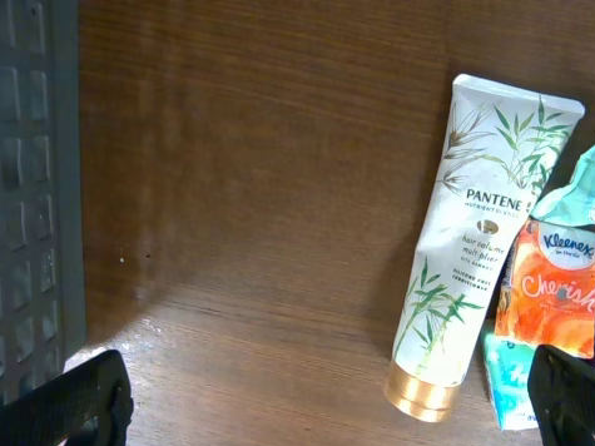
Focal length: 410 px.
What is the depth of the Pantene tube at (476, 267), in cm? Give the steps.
True size ≈ 21.1 cm
Endpoints: (440, 420), (520, 90)
Size in the image = √((520 − 440)² + (420 − 90)²) = 340 px
Depth = focal length × true size ÷ size in the image = 410 × 21.1 ÷ 340 = 25.4 cm
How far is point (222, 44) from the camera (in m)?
0.264
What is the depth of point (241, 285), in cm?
30.6
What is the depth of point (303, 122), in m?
0.270
